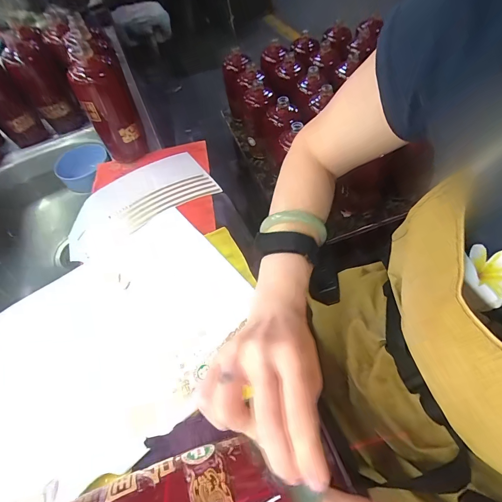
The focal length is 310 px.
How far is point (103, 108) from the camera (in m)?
0.501
